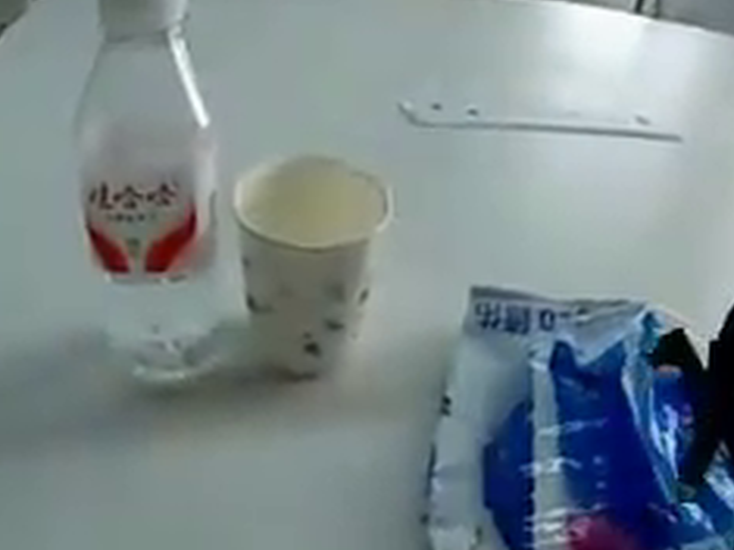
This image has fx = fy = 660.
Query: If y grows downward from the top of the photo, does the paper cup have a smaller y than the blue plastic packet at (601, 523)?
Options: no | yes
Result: yes
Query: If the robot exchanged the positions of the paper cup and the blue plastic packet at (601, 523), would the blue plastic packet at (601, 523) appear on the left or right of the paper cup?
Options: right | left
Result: left
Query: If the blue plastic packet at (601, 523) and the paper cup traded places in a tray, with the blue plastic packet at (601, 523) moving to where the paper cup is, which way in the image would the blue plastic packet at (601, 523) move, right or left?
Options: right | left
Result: left
